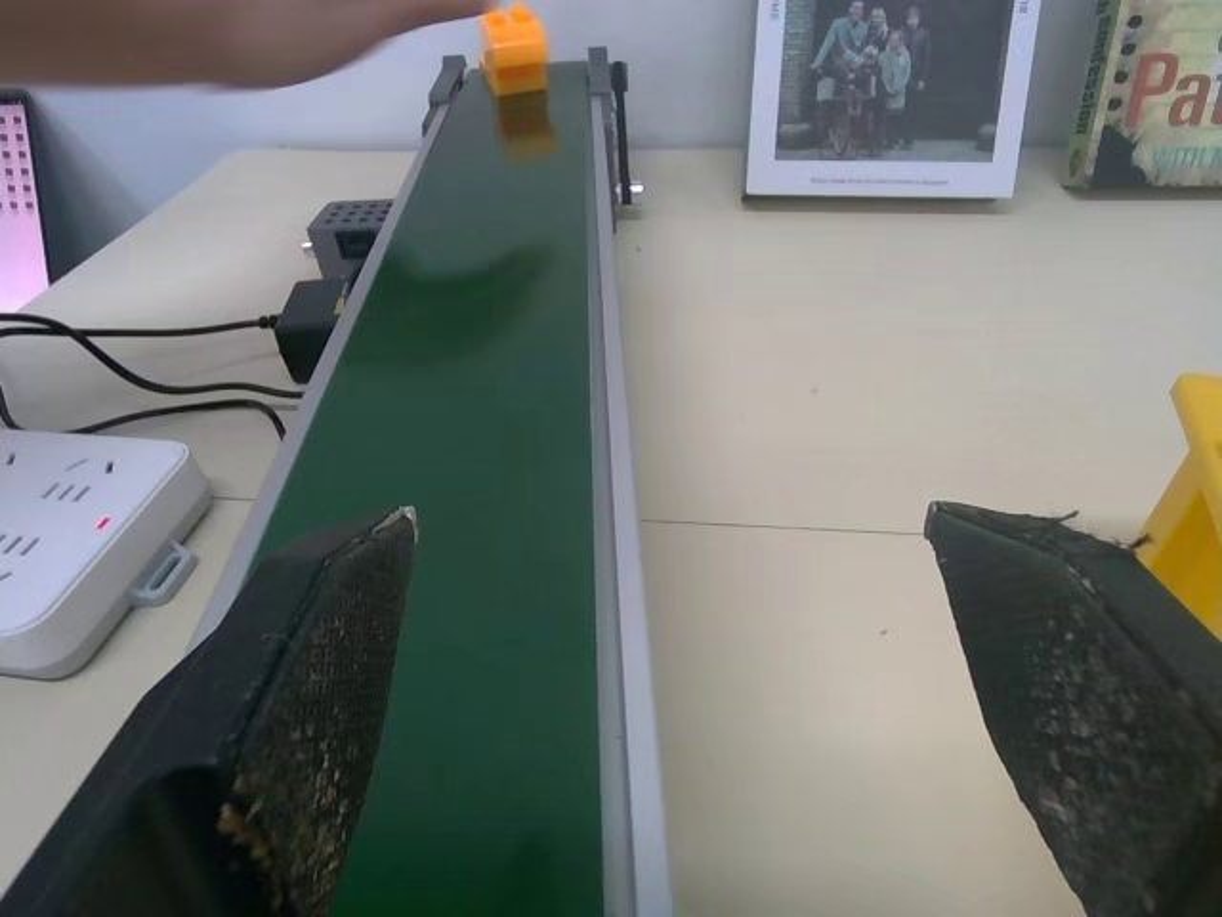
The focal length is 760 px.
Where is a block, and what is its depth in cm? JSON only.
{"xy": [512, 44], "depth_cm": 46.4}
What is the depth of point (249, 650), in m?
0.064
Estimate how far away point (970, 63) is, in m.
0.446
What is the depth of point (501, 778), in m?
0.134
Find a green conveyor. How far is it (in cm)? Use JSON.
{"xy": [470, 478], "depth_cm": 19.7}
